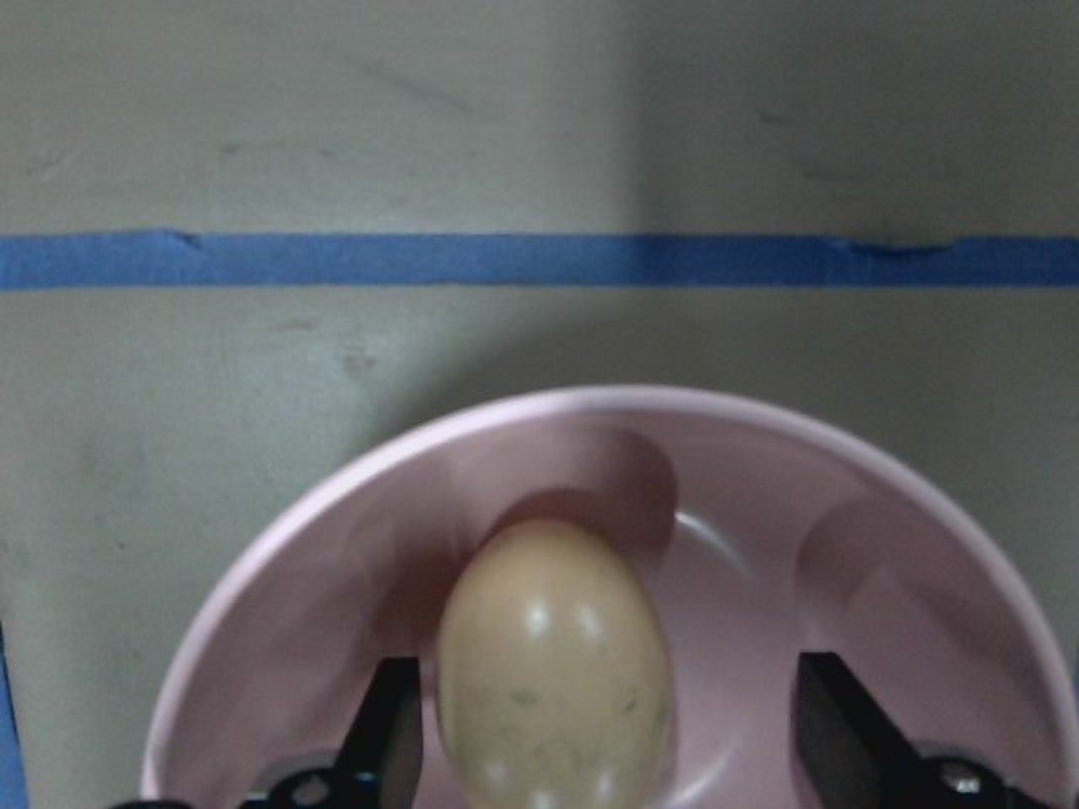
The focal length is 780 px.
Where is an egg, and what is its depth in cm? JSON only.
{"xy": [557, 695], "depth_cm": 12.6}
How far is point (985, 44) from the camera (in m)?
0.144
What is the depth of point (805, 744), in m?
0.148
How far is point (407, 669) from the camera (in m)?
0.145
